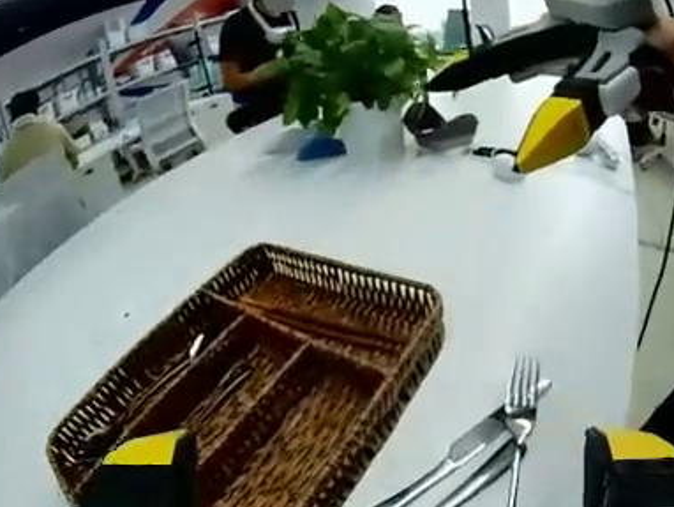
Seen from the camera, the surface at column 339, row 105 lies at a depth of 68.0 centimetres.
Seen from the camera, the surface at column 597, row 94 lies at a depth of 14.6 centimetres.
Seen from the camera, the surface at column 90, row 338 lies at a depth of 45.6 centimetres.
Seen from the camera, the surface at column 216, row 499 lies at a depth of 23.5 centimetres.
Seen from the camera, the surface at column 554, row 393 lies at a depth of 25.6 centimetres.
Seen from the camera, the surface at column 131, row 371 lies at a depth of 33.6 centimetres.
